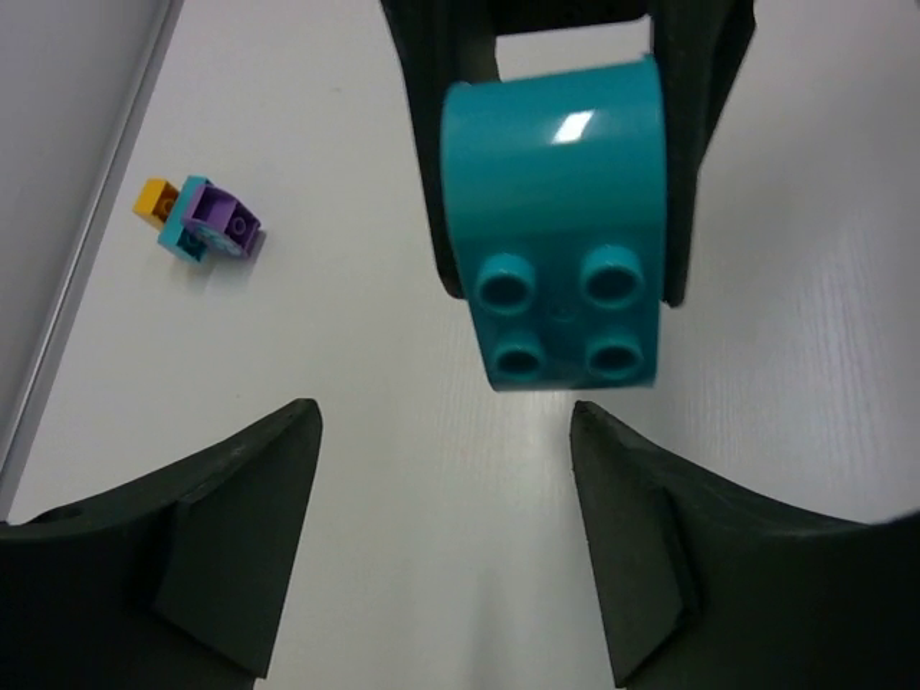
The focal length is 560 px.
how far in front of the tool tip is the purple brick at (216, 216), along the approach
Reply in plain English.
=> The purple brick at (216, 216): 27.2 centimeters.
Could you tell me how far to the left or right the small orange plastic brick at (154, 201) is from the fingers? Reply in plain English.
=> It's 23.5 centimeters to the left.
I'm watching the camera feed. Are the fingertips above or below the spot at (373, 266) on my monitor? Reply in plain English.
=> The fingertips appear below the spot at (373, 266) in the image.
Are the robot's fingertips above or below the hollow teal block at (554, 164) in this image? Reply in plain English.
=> In the image, the robot's fingertips are below the hollow teal block at (554, 164).
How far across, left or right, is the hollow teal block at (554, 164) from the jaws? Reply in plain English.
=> Roughly 1.9 centimeters to the right for the hollow teal block at (554, 164).
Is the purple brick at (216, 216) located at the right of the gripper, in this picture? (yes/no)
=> no
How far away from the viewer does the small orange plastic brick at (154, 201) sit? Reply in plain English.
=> The small orange plastic brick at (154, 201) sits about 43.4 centimeters away.
